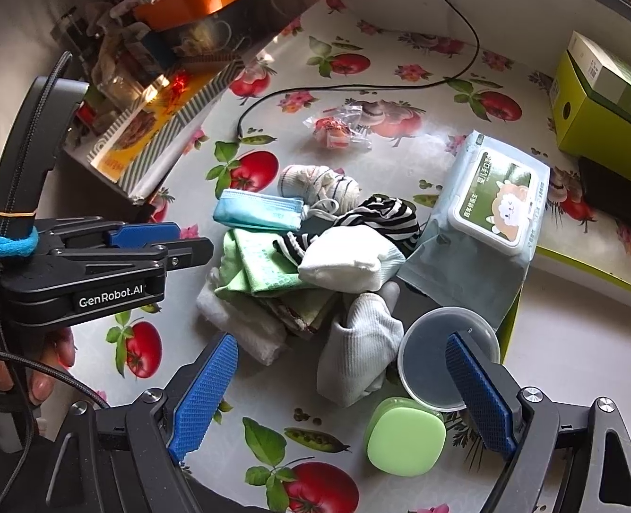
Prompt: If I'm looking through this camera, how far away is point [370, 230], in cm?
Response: 22.7 cm

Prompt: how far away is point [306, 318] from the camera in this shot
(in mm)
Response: 221 mm

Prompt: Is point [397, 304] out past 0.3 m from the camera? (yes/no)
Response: no

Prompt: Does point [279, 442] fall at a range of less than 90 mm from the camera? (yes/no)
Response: no

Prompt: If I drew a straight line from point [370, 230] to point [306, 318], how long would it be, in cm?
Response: 8.5 cm

